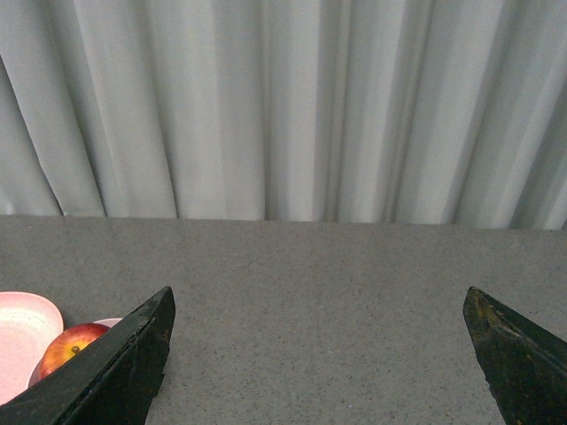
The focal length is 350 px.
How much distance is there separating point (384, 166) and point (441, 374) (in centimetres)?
37.0

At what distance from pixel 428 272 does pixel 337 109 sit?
0.319m

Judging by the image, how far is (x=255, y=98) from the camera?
58.9 centimetres

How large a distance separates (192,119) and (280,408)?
46.4 centimetres

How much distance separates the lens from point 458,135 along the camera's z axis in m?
0.609

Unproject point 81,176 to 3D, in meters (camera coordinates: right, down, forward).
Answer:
(-0.377, -0.075, 0.653)

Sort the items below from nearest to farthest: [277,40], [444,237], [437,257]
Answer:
1. [277,40]
2. [437,257]
3. [444,237]

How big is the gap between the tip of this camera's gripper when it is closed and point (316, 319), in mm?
396

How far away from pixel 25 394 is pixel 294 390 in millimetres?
368

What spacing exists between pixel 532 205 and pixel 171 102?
0.720 m

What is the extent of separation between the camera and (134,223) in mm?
684

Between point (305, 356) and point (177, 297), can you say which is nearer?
point (305, 356)

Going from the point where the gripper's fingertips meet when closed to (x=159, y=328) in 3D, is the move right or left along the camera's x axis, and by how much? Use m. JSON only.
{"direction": "left", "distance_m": 0.039}

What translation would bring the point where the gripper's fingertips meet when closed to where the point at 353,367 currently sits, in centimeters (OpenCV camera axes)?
(7.4, 15.5, 31.5)

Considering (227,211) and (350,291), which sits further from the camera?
(227,211)

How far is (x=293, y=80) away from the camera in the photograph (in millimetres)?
570

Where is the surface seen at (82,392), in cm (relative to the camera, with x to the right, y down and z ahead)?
(-3.6, 3.1, 6.3)

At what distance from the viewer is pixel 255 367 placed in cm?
41.2

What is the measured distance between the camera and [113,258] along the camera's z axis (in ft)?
1.935

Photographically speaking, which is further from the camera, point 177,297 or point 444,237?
point 444,237

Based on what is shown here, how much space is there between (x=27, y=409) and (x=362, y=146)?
63.4 cm

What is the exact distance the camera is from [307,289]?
0.528 m

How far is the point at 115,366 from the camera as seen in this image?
0.231ft

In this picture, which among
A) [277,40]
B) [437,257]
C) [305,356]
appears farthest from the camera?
[437,257]

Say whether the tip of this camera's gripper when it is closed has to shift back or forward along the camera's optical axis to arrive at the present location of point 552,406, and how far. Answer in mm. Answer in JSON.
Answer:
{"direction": "back", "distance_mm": 30}

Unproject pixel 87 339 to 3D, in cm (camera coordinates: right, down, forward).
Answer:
(-19.2, 12.0, 34.1)

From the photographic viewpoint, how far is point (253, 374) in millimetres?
405
